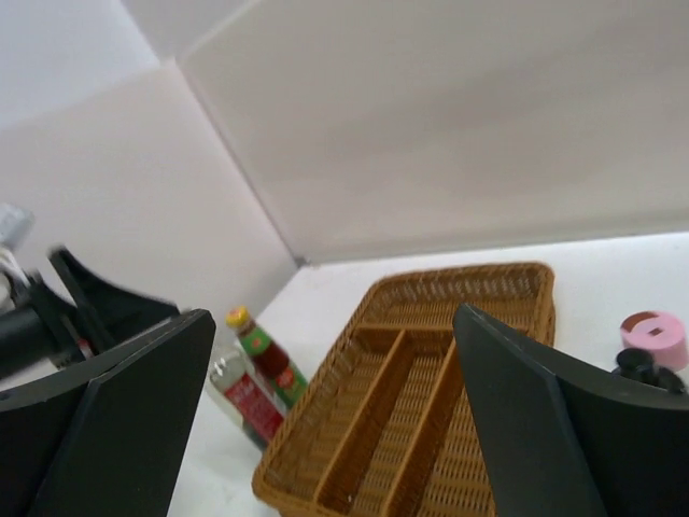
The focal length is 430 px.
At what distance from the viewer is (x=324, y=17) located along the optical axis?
2.228ft

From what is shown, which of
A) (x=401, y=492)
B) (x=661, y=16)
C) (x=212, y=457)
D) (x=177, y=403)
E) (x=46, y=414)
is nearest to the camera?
(x=46, y=414)

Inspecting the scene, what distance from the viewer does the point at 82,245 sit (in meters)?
0.759

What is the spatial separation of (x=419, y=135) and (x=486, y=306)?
31.5cm

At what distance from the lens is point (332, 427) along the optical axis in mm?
566

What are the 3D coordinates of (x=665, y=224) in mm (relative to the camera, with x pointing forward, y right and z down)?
(621, 475, -56)

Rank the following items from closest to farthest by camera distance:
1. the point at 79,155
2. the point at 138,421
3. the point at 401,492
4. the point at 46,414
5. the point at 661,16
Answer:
the point at 46,414, the point at 138,421, the point at 401,492, the point at 661,16, the point at 79,155

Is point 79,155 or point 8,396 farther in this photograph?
point 79,155

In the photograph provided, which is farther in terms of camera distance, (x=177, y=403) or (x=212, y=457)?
(x=212, y=457)

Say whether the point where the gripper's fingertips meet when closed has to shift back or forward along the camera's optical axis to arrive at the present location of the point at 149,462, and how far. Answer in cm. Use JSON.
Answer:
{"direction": "back", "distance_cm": 4.8}

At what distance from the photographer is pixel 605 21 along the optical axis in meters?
0.502

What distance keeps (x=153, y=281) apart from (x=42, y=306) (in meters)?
0.522

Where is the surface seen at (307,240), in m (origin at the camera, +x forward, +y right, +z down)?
(1.081, -0.099, -0.055)

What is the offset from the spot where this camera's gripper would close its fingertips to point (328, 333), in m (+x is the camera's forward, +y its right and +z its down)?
(0.626, -0.027, 0.110)

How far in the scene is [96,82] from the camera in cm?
81.4

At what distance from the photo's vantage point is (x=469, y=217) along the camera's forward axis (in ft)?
2.590

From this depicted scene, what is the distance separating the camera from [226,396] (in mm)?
509

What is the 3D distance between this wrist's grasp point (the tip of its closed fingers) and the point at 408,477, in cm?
33.7

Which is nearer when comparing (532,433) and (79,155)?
(532,433)

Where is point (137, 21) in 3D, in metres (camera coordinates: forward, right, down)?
(0.896, -0.448, -0.517)

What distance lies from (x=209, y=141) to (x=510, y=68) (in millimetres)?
671

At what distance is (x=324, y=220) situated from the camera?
3.284 feet

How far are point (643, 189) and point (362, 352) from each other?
1.563 ft

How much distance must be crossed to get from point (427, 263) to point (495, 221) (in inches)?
5.78

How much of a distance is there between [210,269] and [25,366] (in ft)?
2.011

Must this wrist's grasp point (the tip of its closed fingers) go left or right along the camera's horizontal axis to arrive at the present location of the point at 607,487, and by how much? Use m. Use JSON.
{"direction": "right", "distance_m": 0.045}

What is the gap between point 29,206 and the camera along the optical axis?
2.301 ft
